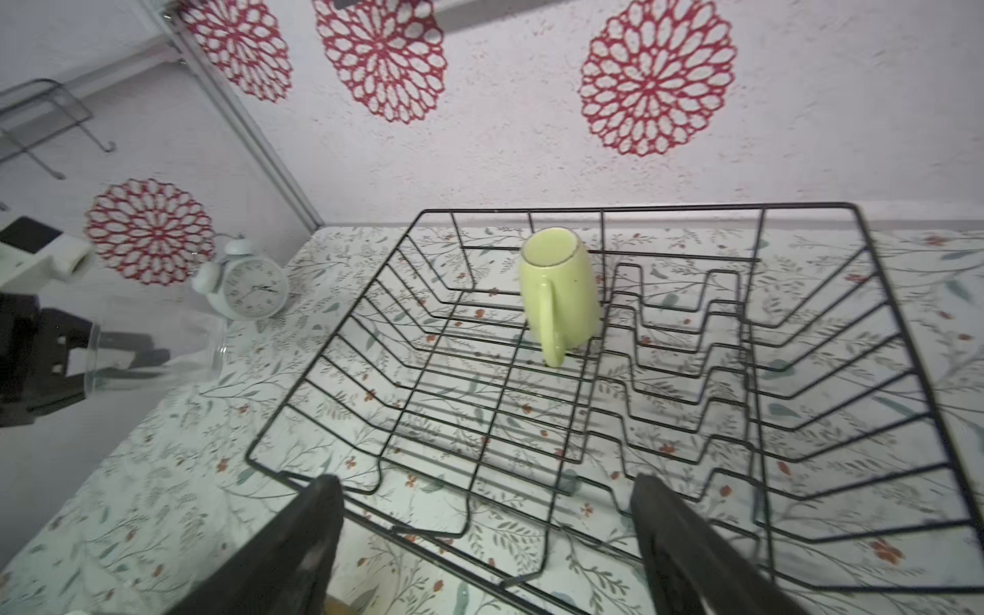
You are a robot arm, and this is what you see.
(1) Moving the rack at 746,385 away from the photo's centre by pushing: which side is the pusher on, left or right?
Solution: Left
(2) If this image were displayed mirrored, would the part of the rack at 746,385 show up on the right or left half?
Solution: Left
